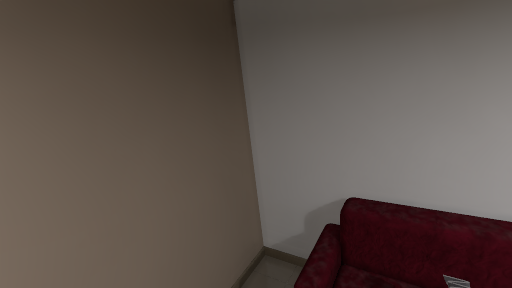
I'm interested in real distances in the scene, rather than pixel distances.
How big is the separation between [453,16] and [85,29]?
1.86 meters

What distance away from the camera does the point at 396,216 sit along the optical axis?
63.69 inches

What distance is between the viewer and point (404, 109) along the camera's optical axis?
161.3 cm

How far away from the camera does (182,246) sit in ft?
5.52

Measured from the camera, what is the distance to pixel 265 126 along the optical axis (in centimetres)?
219.6

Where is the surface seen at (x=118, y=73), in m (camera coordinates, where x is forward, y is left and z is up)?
(1.259, 0.689, 0.353)

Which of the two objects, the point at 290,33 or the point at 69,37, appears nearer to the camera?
the point at 69,37

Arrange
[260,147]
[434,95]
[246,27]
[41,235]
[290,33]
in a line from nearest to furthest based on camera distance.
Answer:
[41,235] < [434,95] < [290,33] < [246,27] < [260,147]

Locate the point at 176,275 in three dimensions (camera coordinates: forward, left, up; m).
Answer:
(1.652, 0.523, -0.864)

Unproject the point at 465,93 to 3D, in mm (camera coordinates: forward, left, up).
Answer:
(1433, -1195, 288)

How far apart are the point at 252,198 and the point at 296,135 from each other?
2.546 feet

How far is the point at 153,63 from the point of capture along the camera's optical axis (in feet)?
4.67

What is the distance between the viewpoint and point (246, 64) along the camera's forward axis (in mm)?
2109

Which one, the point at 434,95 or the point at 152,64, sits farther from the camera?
the point at 434,95

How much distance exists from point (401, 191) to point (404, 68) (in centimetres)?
83.8

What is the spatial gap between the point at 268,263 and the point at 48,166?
2115 millimetres

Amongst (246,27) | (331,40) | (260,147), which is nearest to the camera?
(331,40)

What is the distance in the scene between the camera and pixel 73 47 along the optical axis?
108.8 centimetres

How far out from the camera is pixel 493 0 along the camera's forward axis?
4.162ft

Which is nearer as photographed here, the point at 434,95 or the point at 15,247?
the point at 15,247

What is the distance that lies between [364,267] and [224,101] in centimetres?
159.5

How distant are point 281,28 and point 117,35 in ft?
3.67

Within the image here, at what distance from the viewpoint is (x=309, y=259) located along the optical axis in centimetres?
173.2
